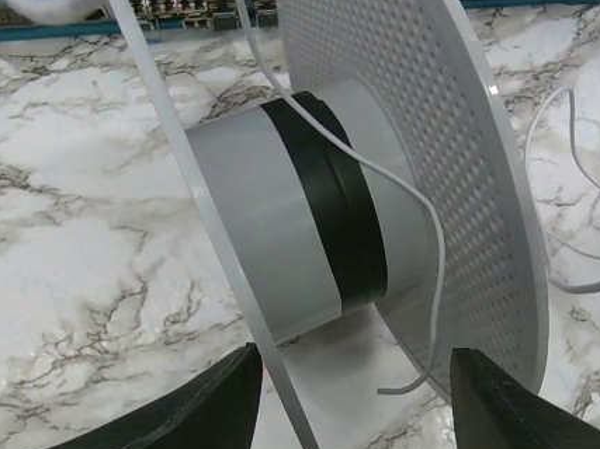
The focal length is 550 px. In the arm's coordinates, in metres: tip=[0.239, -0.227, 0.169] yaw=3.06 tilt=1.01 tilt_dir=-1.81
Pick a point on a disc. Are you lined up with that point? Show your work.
Disc: at (371, 17)
Where the gripper would land if lowered straight down: (306, 362)
Error right in the image ≈ 0.001 m
Error up in the image ≈ 0.095 m
Image right, in the arm's axes = (cos(yaw), sin(yaw)) = (cos(3.06), sin(3.06)) = (-0.997, 0.082)
Image up, in the arm's axes = (-sin(yaw), cos(yaw)) = (-0.082, -0.997)
Move = error right × image right + error up × image up = 0.001 × (-0.997, 0.082) + 0.095 × (-0.082, -0.997) = (-0.009, -0.095) m
New position = tip + move = (0.239, -0.227) + (-0.009, -0.095) = (0.230, -0.322) m
Distance to move = √((-0.009)² + (-0.095)²) = 0.095 m
Lined up (within 0.02 m)? 0.095 ≥ 0.02, so no
